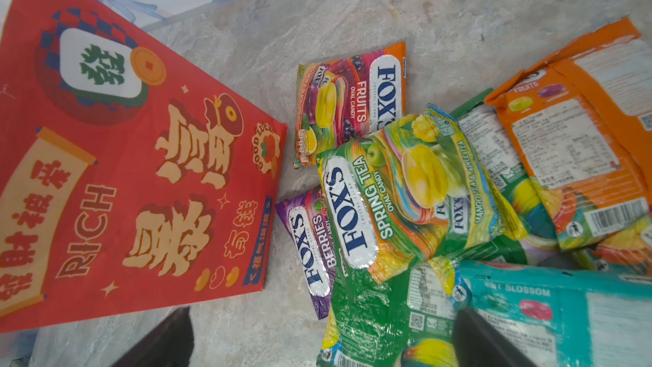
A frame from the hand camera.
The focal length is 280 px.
Query: Which would be the incorrect pick if the instruction was 'take the one on the right in this view', the teal packet at (614, 329) or the Spring Tea packet at (399, 192)?
Result: The Spring Tea packet.
Query: Assuming x increases rightward, does the teal packet at (614, 329) have a smaller x-coordinate than the image's centre pixel?
Result: No.
Query: If you pan a magnifier downward starting at the photo's top edge, which of the teal packet at (614, 329) or the Spring Tea packet at (399, 192) does it pass over first?
Result: The Spring Tea packet.
Query: Going from the top of the image toward the bottom, which do you get to later: the Spring Tea packet at (399, 192) or the teal packet at (614, 329)?
Result: The teal packet.
